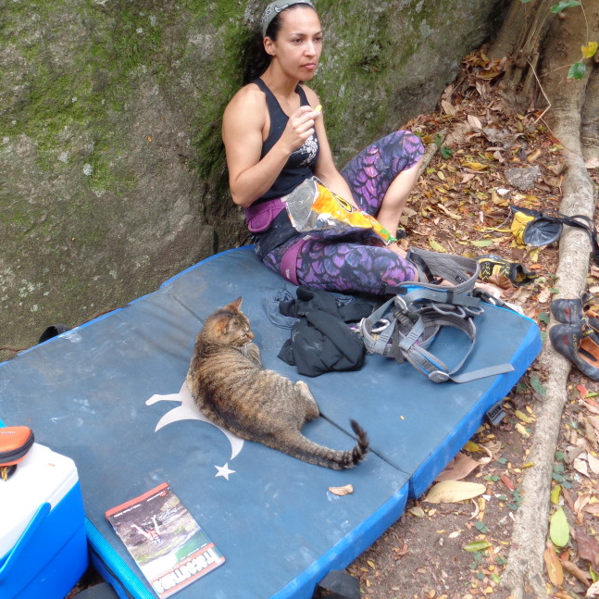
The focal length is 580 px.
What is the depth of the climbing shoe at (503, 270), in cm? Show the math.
Edges: (479, 265), (537, 276)
Physical size across the line of sight ≈ 38.7 cm
Size in pixels = sqrt((537 - 479)^2 + (276 - 265)^2) = 59 px
Depth = focal length * physical size / size in pixels = 580 * 38.7 / 59 = 380.4 cm
